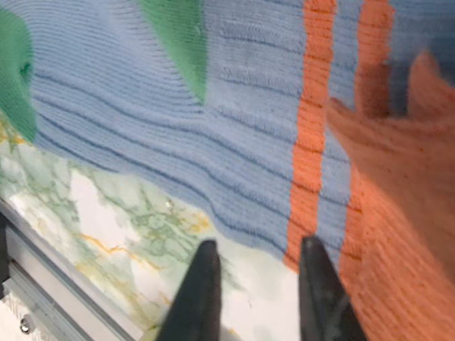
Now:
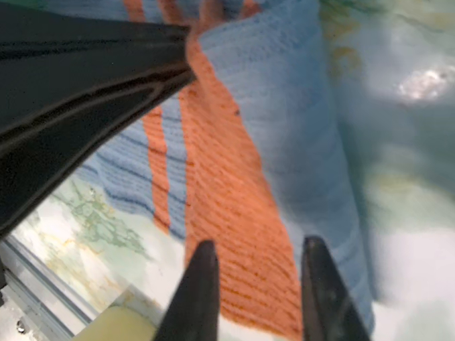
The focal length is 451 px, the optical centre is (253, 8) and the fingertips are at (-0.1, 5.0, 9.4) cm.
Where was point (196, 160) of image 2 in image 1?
[376, 223]
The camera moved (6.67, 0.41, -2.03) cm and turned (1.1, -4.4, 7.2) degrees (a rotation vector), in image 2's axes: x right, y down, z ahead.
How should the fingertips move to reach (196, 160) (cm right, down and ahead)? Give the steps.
In image 1: (376, 223)
Lens distortion: small
With the camera's turn undone = (376, 223) rotated by (-1.1, 4.4, -7.2) degrees = (443, 220)
Parallax in x = 443 - 196 = 247 px
Pixels from centre = 443 - 253 = 190 px
Depth = (focal length * move right - pixels from centre * move ahead) / parallax = (451 * 6.67 - 190 * (-2.03)) / 247 = (3008.17 - (-385.7)) / 247 = 3393.87 / 247 = 13.7 cm
Right of the camera ≈ -1.8 cm
Down from the camera ≈ 4.4 cm
From the fingertips = (right, down, depth) - fingertips = (-1.8, 4.4, 13.7) - (-0.1, 5.0, 9.4) = (-1.7, -0.6, 4.3) cm
Is that point where the fingertips would close? no
